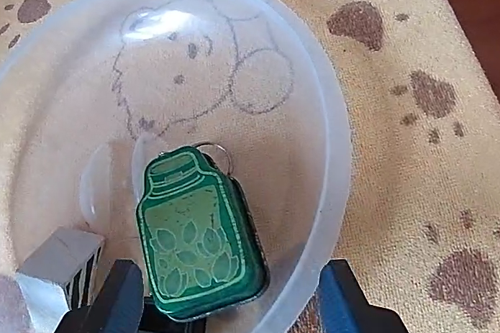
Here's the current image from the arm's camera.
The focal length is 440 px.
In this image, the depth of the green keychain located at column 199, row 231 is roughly 159 millimeters.
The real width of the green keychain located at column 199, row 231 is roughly 43 millimeters.
